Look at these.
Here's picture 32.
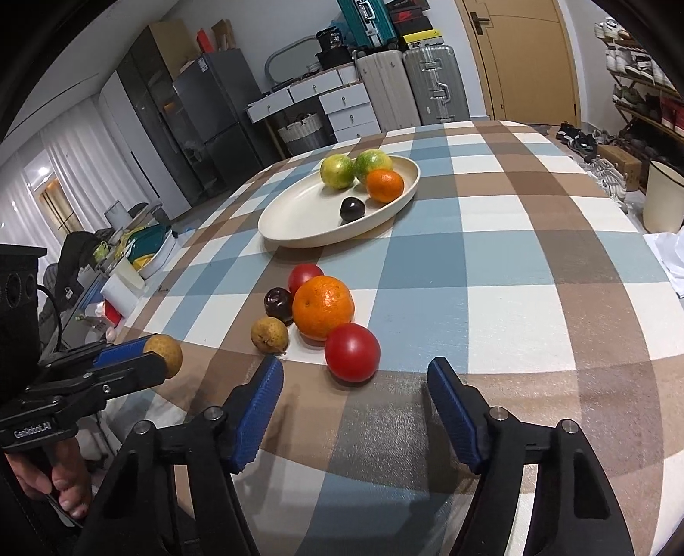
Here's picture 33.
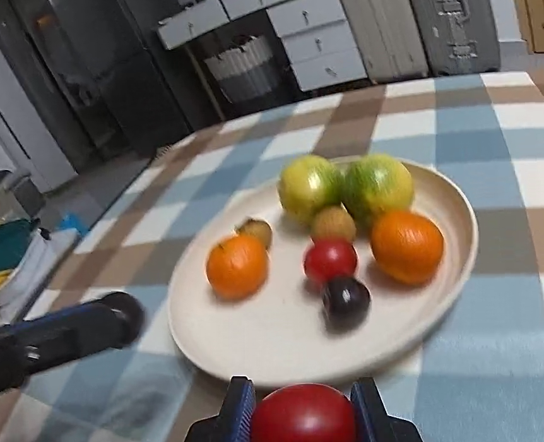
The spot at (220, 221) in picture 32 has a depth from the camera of 48.4 centimeters.
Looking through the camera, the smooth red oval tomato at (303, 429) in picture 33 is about 9.5 centimeters away.
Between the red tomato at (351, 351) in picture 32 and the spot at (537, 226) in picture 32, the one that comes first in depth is the red tomato at (351, 351) in picture 32.
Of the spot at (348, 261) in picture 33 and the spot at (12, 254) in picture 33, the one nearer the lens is the spot at (348, 261) in picture 33.
